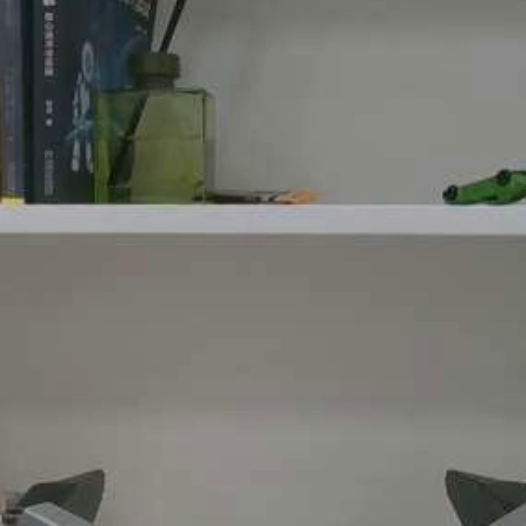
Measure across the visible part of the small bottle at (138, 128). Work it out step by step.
Actual size ≈ 9.2 cm
Endpoints: (95, 128), (212, 128)
Apparent size = 212 − 95 = 117 px
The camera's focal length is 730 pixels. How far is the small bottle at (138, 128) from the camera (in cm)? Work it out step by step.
Depth = focal length × actual size / apparent size = 730 × 9.2 / 117 = 57.4 cm
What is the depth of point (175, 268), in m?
0.719
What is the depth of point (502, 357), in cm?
71.3
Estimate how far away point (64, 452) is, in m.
0.752
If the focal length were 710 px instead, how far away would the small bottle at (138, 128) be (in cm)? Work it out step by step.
Depth = focal length × actual size / apparent size = 710 × 9.2 / 117 = 55.8 cm
